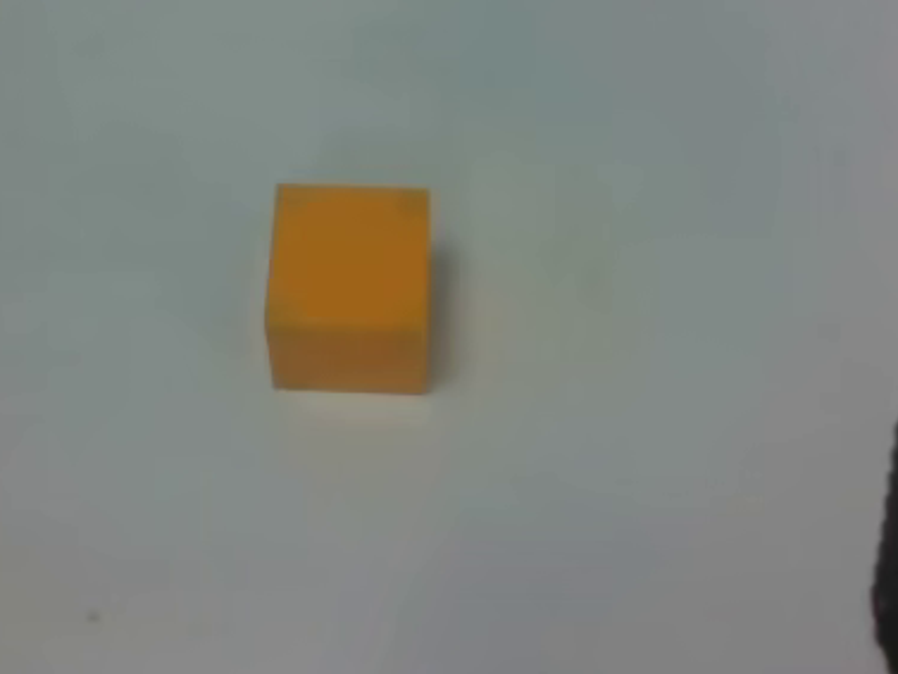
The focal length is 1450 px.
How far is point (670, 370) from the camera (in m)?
0.38
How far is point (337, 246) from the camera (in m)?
0.36
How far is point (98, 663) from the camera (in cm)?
34.3
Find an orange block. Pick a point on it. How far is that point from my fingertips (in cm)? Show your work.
Where the fingertips would meet: pixel (342, 489), depth ≈ 12.0 cm
Orange block: pixel (346, 303), depth ≈ 35.5 cm
Forward = object depth - fingertip depth = 35.5 - 12.0 = 23.5 cm
Right of the fingertips ≈ 0.6 cm
Down from the fingertips ≈ 1.3 cm
Straight-line distance = sqrt(forward^2 + right^2 + down^2) = sqrt(23.5^2 + 0.6^2 + 1.3^2) = 23.5 cm
